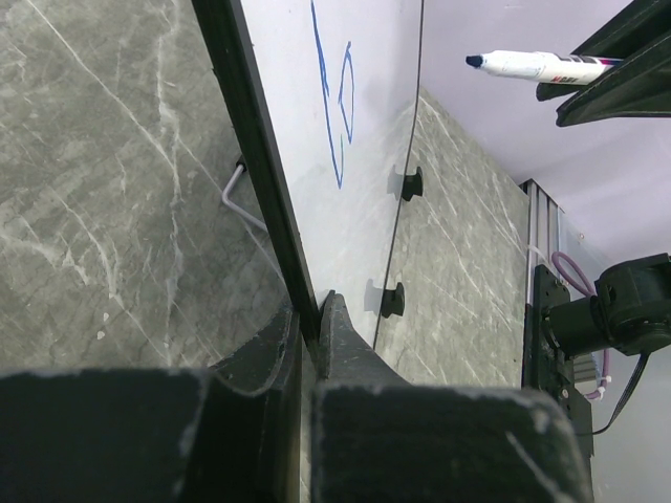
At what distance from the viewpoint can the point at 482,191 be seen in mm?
571

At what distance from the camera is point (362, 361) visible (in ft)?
0.288

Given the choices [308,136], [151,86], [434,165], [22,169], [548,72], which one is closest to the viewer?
[308,136]

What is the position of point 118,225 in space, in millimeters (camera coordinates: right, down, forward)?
(-135, -18, 256)

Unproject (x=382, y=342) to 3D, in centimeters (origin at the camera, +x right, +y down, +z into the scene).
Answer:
(4.1, 7.4, 34.6)

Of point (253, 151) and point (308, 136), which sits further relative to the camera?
point (308, 136)

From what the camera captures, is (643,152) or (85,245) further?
(643,152)

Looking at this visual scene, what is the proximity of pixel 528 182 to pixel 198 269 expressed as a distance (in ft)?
1.965

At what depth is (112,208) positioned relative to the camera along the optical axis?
0.258 meters

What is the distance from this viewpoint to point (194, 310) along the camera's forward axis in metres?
0.263

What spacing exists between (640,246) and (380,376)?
2.733ft

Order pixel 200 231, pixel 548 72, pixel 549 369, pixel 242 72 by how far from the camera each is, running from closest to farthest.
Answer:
1. pixel 242 72
2. pixel 548 72
3. pixel 200 231
4. pixel 549 369

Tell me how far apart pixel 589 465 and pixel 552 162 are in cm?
44.7

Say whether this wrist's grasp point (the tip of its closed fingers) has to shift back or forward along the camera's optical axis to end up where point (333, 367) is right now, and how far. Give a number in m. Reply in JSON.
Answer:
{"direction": "back", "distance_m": 0.066}

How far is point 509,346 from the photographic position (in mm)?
454

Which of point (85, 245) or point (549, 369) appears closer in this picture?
point (85, 245)

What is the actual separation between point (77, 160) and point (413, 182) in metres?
0.299

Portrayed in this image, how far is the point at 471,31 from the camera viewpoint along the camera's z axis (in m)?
0.570

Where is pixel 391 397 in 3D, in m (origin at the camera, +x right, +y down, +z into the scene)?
(0.005, 0.012, 0.034)

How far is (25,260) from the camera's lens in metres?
0.219

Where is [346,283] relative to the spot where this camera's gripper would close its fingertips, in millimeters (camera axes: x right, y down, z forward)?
(11, -5, 33)

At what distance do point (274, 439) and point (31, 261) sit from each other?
0.225 metres

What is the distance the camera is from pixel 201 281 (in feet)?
0.897

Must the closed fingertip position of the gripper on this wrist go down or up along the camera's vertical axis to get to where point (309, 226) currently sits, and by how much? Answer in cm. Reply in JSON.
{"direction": "up", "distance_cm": 2.6}

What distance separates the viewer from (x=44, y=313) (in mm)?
214

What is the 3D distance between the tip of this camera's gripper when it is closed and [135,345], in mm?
141

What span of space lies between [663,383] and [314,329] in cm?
80.4
